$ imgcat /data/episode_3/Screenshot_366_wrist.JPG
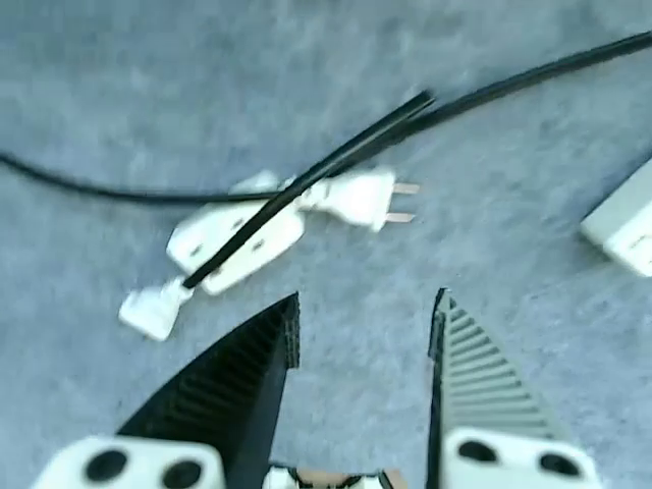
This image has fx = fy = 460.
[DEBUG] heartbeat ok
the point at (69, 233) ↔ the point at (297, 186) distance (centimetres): 10
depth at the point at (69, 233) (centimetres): 20
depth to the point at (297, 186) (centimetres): 17
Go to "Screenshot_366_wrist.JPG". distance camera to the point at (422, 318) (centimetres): 22
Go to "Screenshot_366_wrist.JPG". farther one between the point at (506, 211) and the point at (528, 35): point at (506, 211)
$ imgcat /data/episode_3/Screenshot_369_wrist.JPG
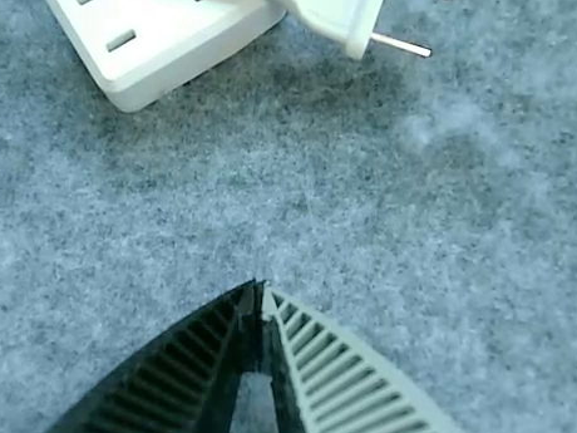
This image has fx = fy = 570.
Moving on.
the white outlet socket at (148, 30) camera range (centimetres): 13
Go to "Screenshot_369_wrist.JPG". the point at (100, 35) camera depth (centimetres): 13
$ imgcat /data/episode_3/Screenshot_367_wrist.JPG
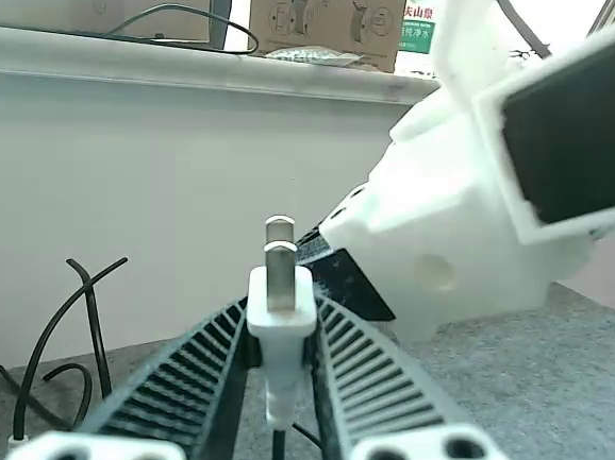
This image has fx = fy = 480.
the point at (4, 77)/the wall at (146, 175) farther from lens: wall at (146, 175)
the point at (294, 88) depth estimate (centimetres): 43
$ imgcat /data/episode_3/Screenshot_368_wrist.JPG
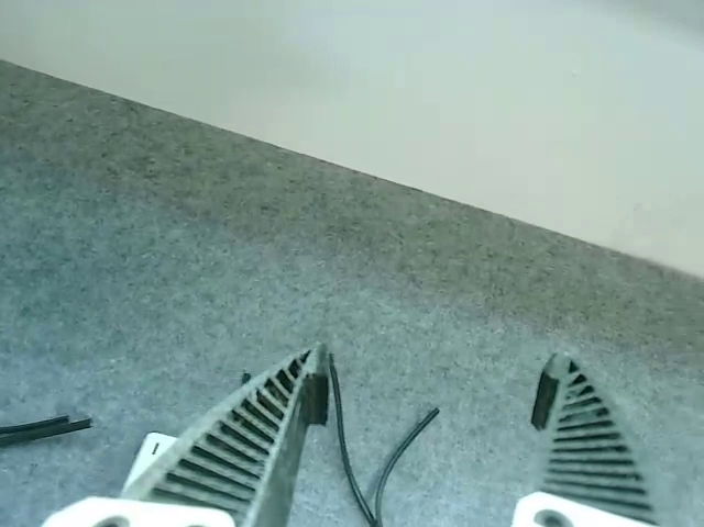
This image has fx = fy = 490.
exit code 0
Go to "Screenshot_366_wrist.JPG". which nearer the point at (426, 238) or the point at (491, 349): point at (491, 349)
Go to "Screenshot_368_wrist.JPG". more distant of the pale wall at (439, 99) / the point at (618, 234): point at (618, 234)
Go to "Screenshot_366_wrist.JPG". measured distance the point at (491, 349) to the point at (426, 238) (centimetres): 10
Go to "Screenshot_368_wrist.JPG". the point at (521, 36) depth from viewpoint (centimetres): 31
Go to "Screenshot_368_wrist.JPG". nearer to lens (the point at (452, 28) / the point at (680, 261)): point at (452, 28)
